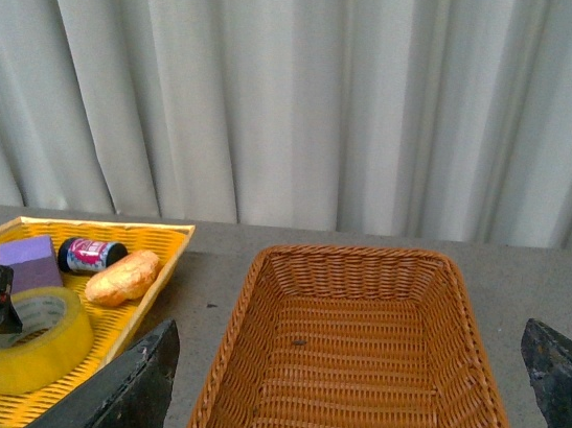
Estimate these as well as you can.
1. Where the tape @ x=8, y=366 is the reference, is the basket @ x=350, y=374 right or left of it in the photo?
right
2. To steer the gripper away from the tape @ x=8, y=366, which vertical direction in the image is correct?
up
